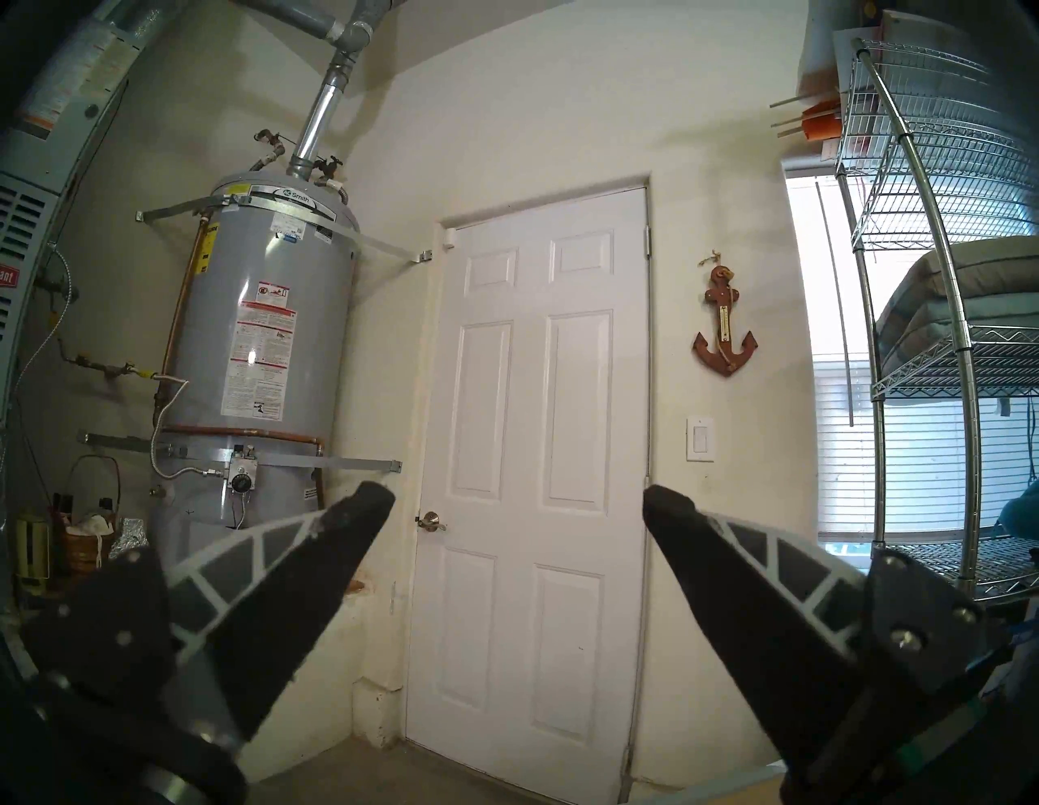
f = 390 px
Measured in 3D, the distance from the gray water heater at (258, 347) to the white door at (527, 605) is 120.2 cm.
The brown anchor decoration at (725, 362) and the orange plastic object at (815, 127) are 69.1 cm apart.
